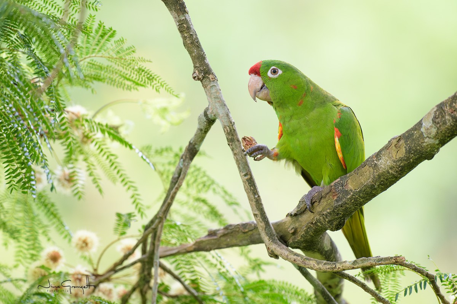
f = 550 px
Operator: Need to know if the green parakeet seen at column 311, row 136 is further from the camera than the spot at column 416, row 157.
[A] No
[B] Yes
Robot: B
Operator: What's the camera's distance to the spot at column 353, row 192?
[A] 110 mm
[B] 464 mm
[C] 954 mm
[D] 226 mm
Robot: B
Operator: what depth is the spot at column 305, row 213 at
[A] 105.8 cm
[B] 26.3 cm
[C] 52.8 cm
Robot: C
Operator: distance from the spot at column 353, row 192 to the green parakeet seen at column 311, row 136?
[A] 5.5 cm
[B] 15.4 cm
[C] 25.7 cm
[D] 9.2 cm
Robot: B
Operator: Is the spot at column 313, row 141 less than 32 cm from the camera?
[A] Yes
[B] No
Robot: B
